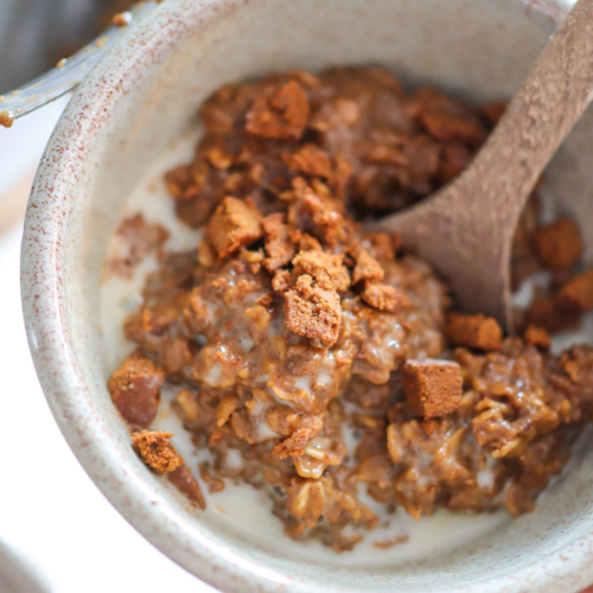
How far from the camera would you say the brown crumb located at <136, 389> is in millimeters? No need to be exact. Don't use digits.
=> Two hundred nine millimetres.
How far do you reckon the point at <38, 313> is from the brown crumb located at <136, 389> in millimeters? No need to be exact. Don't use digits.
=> Twenty-nine millimetres.
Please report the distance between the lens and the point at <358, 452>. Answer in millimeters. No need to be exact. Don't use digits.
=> Two hundred seventeen millimetres.
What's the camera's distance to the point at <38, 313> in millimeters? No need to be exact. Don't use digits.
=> One hundred ninety-one millimetres.
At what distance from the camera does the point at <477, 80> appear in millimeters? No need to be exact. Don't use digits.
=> Two hundred thirty-seven millimetres.
